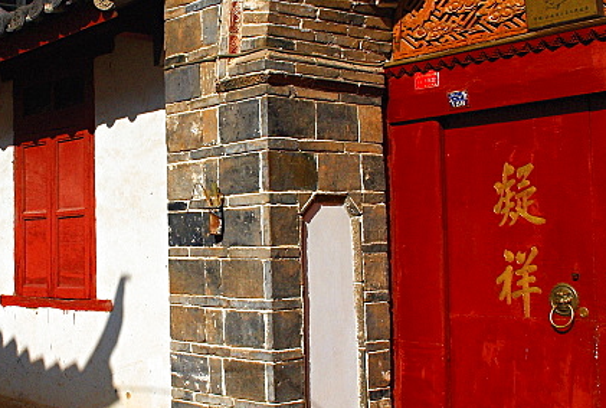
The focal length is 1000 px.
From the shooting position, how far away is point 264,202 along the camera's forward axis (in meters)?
4.84

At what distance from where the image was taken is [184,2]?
528cm

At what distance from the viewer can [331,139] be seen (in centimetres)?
510

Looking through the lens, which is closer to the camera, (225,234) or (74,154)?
(225,234)

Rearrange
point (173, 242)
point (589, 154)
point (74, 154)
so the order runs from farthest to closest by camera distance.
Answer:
point (74, 154) > point (173, 242) > point (589, 154)

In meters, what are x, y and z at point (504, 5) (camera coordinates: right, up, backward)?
(0.93, 0.92, -4.80)

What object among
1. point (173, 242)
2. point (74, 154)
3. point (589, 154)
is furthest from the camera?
point (74, 154)

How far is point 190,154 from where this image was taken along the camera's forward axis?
5.25m

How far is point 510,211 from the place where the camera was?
482 cm

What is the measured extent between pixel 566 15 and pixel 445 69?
0.72 metres

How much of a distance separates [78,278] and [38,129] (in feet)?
3.86

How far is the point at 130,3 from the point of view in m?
5.40

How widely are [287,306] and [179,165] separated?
3.33ft

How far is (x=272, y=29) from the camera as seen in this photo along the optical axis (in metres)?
4.91

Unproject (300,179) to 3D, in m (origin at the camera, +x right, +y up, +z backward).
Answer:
(-0.02, 0.12, -4.96)

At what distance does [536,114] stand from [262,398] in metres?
1.84

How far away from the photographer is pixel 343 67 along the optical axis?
5.13m

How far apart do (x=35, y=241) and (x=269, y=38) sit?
2.91 metres

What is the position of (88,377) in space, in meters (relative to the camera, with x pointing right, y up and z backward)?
(-1.39, -1.12, -6.38)

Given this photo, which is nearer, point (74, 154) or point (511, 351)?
point (511, 351)

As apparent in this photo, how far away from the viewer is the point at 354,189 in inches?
204

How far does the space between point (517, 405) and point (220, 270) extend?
156cm
